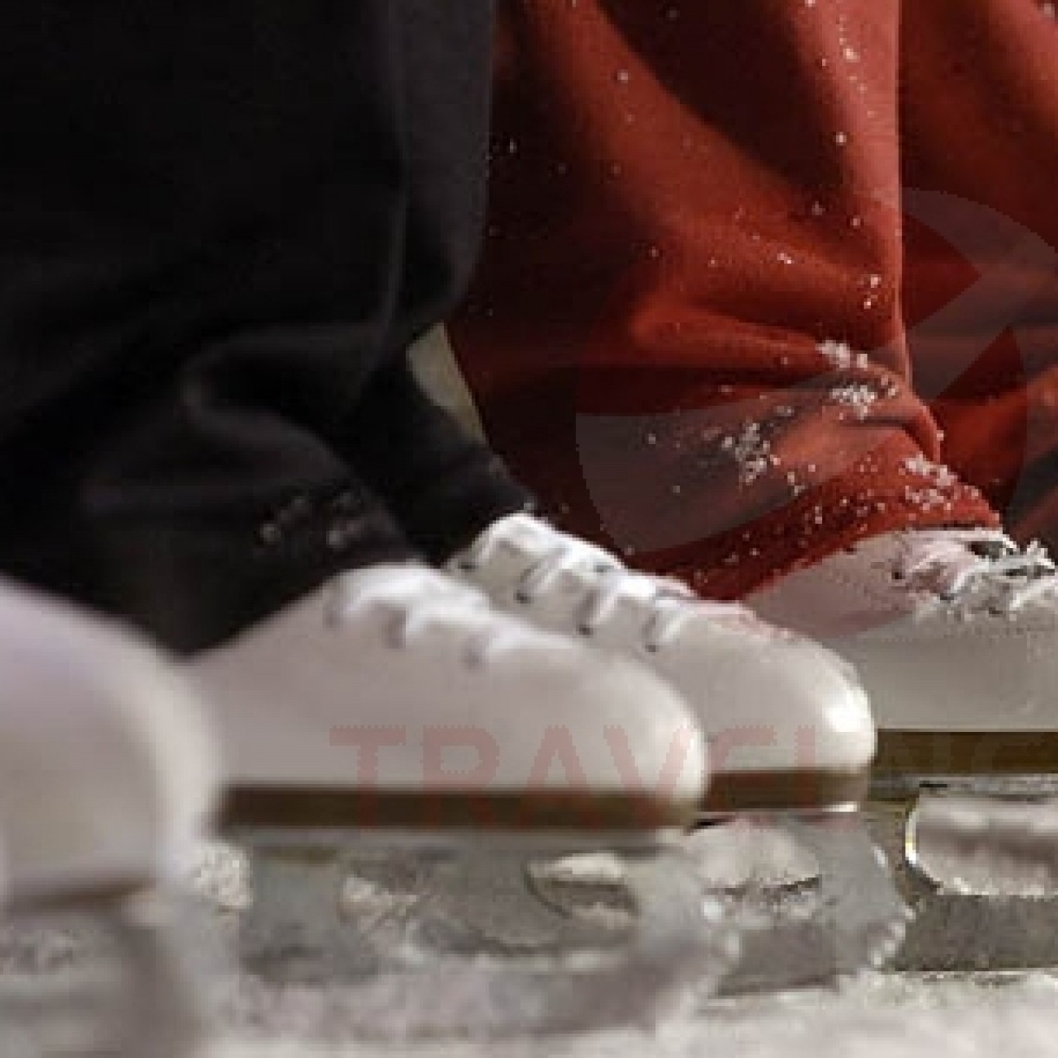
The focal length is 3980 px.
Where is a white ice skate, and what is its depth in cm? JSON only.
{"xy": [453, 790], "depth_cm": 116.8}
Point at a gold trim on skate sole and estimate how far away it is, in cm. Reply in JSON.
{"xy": [448, 810], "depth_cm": 116.9}
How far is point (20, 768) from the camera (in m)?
0.961
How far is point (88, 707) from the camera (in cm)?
96.2
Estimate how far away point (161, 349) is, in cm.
121.3
